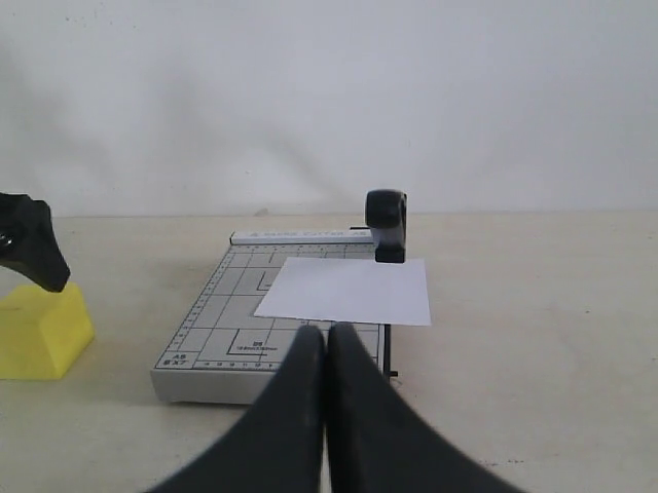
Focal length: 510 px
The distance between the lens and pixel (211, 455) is 6.7 centimetres.
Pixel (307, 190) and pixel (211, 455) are 63.9 centimetres apart.
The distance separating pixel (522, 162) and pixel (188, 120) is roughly 43.7 centimetres.
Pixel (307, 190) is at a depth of 70.1 centimetres.
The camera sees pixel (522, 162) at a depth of 64.1 centimetres.
